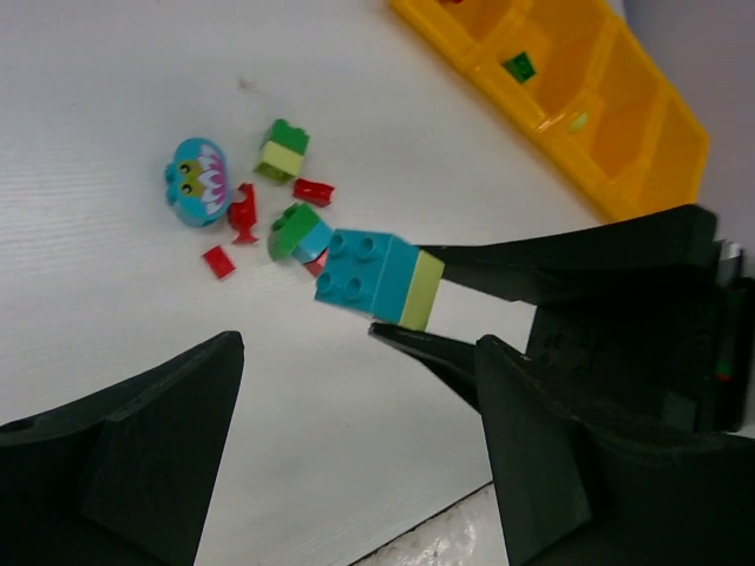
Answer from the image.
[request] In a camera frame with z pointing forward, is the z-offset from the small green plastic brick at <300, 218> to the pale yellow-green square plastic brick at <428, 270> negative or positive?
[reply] negative
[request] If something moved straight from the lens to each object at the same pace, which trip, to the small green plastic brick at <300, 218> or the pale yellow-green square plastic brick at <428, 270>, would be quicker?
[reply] the pale yellow-green square plastic brick
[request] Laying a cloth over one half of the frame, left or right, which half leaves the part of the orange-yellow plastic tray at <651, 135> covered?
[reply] right
